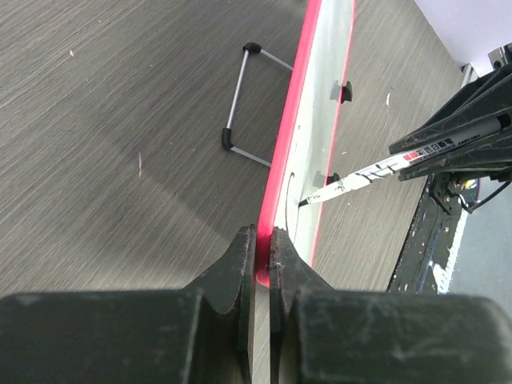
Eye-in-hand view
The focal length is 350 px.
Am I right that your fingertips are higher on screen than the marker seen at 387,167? No.
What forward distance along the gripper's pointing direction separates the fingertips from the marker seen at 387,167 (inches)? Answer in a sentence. Moving straight along its axis, the tool tip reaches the level of the marker seen at 387,167 after 2.4 in.
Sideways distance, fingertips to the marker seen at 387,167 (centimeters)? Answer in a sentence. Measured sideways from the fingers, the position of the marker seen at 387,167 is 7.4 cm right.
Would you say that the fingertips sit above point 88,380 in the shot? Yes.
